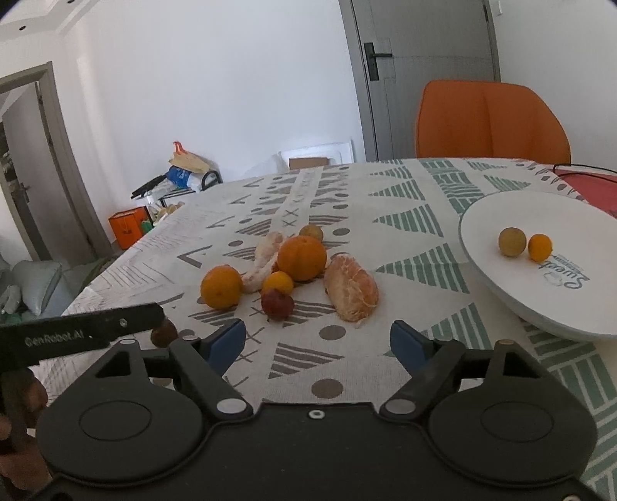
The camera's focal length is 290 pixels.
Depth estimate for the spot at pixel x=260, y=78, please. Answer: 1.51 meters
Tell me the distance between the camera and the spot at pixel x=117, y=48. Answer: 1.40 meters
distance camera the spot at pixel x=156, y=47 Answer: 1.41 meters
